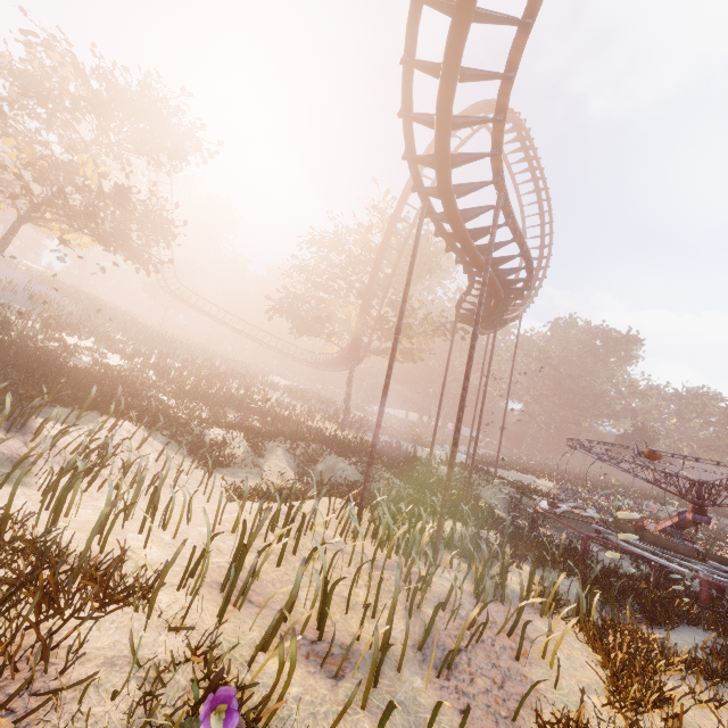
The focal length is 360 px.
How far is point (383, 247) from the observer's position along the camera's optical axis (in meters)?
23.9

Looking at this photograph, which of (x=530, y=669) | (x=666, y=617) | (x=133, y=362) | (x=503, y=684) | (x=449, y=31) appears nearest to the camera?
(x=503, y=684)

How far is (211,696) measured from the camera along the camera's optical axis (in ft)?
9.14

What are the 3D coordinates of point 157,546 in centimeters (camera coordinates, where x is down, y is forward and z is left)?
(287, 573, 325)

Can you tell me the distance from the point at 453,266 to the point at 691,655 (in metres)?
78.5

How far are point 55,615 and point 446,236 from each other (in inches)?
443

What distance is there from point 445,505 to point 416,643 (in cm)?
331

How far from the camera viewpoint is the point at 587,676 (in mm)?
6137

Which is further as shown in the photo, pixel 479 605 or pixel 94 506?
pixel 94 506

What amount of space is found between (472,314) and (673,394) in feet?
236

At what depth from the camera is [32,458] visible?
800 centimetres

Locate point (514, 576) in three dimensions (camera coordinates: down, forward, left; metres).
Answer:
(5.76, 9.88, -4.09)

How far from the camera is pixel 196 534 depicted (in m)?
6.55

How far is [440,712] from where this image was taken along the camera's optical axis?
13.9 feet

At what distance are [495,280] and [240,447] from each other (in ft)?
37.3

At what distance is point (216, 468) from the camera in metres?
13.0

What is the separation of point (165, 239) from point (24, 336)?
8.58 meters

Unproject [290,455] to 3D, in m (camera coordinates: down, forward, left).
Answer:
(4.17, 16.59, 3.34)

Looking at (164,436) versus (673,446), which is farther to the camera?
(673,446)

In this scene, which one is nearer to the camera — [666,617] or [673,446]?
[666,617]

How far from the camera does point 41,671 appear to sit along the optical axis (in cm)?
292

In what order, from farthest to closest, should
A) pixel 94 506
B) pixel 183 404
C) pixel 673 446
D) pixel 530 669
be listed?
1. pixel 673 446
2. pixel 183 404
3. pixel 94 506
4. pixel 530 669

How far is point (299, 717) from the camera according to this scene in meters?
3.57
